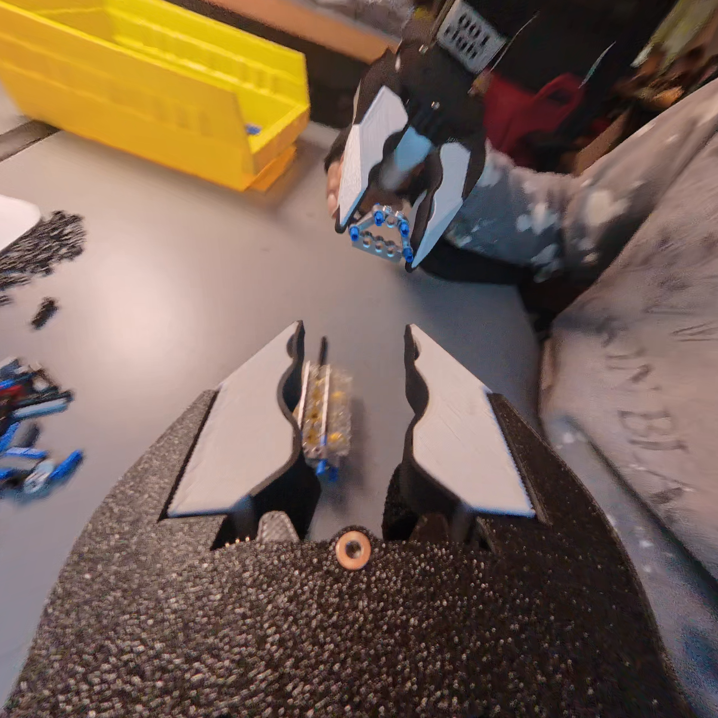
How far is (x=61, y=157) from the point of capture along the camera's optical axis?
0.323 m

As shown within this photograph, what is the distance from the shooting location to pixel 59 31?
0.272m

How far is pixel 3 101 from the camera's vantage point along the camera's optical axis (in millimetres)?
358

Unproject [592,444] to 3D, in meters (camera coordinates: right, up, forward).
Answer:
(0.183, -0.067, 0.236)

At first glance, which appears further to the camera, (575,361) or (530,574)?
(575,361)

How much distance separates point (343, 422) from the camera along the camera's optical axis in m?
0.208

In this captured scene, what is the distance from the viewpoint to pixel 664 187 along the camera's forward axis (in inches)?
10.59

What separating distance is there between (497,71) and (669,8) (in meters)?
0.441

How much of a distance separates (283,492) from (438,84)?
0.269 meters

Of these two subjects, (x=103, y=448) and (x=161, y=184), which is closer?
(x=103, y=448)

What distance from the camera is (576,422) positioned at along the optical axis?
24.4cm

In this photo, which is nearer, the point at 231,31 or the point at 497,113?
the point at 231,31

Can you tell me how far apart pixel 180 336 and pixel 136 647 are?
9.09 inches

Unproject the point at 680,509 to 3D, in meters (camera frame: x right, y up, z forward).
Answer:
(0.195, -0.091, 0.182)

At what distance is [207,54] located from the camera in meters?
0.422

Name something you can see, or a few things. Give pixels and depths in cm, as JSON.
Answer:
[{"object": "grey table", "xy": [194, 291], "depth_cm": 26.5}]

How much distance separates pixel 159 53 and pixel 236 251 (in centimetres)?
38.7

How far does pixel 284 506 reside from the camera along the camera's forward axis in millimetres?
72
